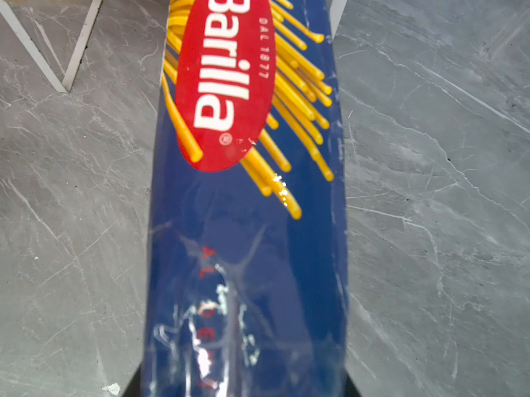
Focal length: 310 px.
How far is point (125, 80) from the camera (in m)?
0.372
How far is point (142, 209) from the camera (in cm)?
30.5
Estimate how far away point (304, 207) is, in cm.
7.3
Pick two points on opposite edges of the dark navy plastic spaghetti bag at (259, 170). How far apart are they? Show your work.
True size ≈ 5.1 cm
Endpoints: (153, 167), (343, 173)
Size in pixels = √((343 − 153)² + (173 − 167)²) = 190 px
